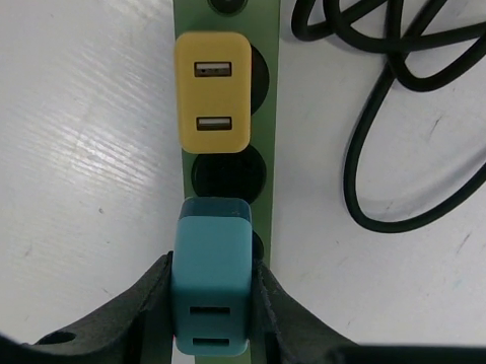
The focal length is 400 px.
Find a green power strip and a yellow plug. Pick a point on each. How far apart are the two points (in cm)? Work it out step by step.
Green power strip: at (240, 3), depth ≈ 16.5 cm
Yellow plug: at (211, 59), depth ≈ 12.9 cm
Gap across the image ≈ 4.0 cm
Depth gap = 16.5 − 12.9 = 3.6 cm
Distance = √(gap across the image² + depth gap²) = √(4.0² + 3.6²) = 5.4 cm
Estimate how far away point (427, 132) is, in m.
0.228
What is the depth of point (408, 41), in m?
0.190
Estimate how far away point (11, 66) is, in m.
0.192
